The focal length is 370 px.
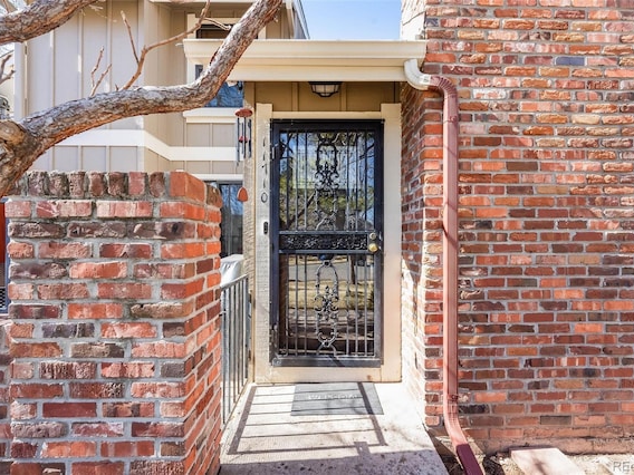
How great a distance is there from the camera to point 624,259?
2.27m

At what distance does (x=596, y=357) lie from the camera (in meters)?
2.27

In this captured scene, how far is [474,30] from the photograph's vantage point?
7.48 ft

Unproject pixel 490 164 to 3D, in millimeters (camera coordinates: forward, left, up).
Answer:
(2277, -1093, 460)

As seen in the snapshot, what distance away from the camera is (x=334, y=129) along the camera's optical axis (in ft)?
9.86

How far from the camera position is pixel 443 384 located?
2.27m

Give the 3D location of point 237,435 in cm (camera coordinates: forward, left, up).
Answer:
(225, 48, -121)

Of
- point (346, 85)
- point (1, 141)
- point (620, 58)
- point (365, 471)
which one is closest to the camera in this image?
point (1, 141)

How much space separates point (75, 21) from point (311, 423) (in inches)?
211

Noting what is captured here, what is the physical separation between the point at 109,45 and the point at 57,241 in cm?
440

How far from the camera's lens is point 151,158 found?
472 centimetres

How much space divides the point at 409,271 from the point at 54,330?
2.16 m

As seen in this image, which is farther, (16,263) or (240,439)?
(240,439)

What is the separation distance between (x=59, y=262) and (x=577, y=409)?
290 cm

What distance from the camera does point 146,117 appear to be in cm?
449

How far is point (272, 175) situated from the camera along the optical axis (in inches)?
120

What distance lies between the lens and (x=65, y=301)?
1.35 metres

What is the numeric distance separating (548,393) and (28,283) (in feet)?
9.13

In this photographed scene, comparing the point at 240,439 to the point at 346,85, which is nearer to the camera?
the point at 240,439

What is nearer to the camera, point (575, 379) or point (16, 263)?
point (16, 263)

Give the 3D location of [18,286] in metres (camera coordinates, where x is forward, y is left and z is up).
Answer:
(1.34, 1.06, -0.17)

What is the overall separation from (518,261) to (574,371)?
0.78m

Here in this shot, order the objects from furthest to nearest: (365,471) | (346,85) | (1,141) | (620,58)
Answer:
(346,85) > (620,58) > (365,471) > (1,141)
